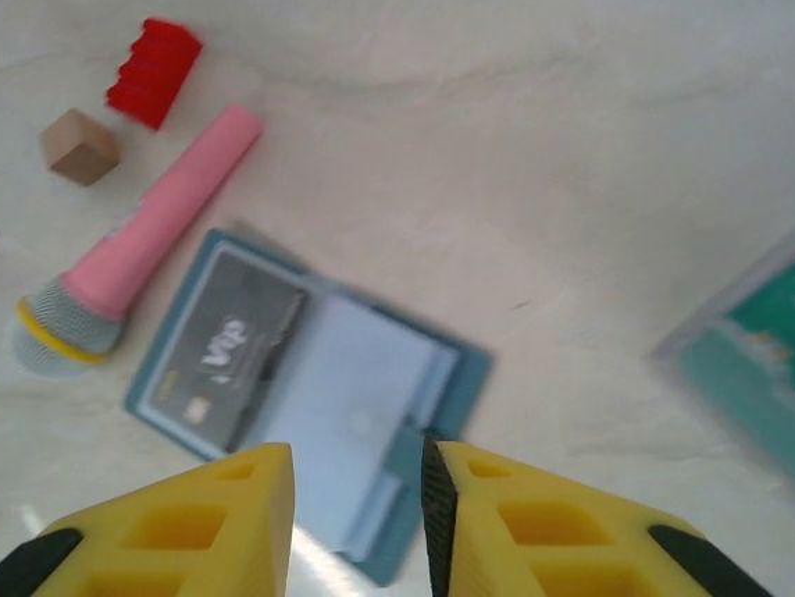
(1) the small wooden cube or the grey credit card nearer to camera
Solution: grey credit card
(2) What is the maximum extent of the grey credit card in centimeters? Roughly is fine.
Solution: 8
